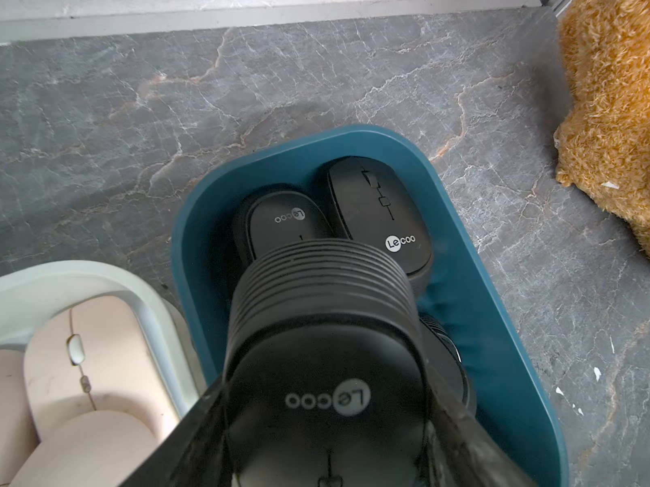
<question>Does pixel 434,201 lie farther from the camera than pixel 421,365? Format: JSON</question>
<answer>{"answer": true}</answer>
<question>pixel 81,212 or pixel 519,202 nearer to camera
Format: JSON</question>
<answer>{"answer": "pixel 81,212"}</answer>
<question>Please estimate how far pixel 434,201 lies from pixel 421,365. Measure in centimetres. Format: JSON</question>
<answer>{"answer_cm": 12.5}</answer>
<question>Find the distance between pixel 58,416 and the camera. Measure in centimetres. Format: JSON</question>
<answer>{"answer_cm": 14.5}</answer>
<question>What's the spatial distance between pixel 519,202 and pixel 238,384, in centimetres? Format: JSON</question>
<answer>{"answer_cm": 30.2}</answer>
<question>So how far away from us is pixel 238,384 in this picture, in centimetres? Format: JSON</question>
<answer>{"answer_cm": 7.2}</answer>
